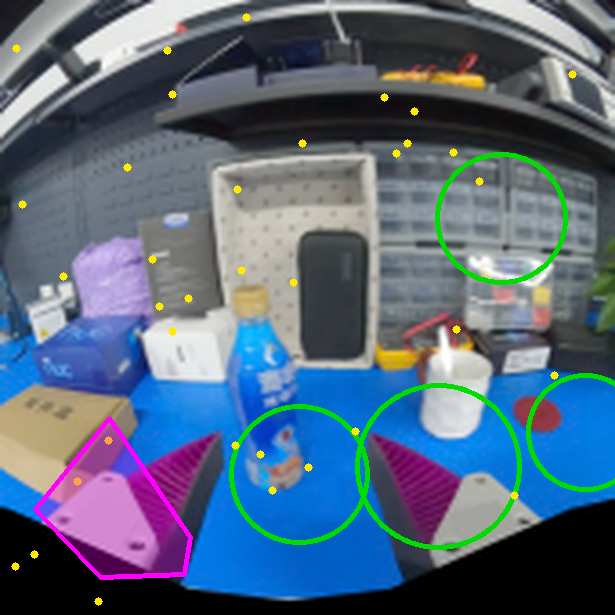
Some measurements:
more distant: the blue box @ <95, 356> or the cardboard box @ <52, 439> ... the blue box
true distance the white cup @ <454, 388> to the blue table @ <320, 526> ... 206 mm
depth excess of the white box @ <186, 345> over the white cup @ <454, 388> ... 175 mm
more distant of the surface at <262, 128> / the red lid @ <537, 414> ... the surface at <262, 128>
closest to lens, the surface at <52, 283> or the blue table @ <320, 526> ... the blue table @ <320, 526>
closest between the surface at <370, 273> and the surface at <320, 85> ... the surface at <320, 85>
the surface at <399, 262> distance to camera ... 558 mm
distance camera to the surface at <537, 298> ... 483 mm
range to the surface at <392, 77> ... 391 mm
